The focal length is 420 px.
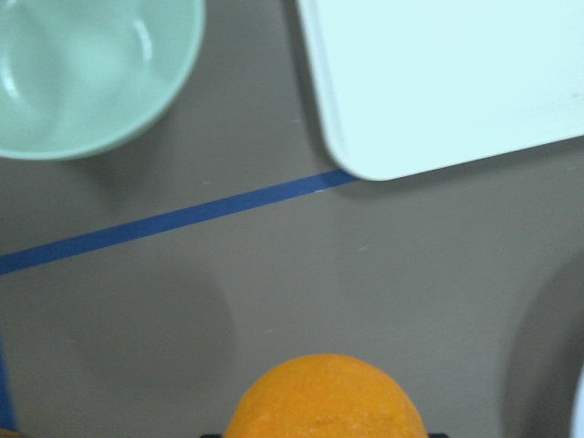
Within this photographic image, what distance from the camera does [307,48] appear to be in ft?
0.873

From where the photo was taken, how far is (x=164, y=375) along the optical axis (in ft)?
0.790

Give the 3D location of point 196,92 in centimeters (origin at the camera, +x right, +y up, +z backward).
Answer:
(-5.7, 7.7, -25.4)

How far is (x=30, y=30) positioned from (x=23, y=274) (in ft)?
0.435

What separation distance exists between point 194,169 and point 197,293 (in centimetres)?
7.3

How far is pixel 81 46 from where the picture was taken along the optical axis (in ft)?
0.761

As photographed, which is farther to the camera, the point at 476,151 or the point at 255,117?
the point at 476,151

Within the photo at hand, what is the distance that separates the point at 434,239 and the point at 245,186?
127mm

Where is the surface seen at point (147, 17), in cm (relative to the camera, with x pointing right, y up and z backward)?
(-7.6, 10.7, -22.2)

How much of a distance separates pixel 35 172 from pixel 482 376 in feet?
0.975

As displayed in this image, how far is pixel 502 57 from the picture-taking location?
0.290 meters

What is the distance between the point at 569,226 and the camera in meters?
0.293

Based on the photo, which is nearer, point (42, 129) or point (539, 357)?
point (42, 129)

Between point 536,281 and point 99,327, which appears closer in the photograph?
point 99,327

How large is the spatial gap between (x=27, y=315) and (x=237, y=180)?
0.137 metres

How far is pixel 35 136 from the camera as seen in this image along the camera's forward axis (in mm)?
221

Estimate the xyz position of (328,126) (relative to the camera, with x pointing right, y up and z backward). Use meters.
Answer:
(0.022, 0.059, -0.263)

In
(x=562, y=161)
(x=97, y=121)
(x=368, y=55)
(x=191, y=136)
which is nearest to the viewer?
(x=97, y=121)

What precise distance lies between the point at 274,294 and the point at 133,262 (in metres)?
0.083

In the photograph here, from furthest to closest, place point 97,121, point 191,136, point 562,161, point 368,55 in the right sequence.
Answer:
point 562,161 > point 368,55 > point 191,136 > point 97,121

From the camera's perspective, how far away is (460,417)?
26.8 cm

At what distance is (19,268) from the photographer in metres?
0.231

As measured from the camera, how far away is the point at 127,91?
0.225 meters
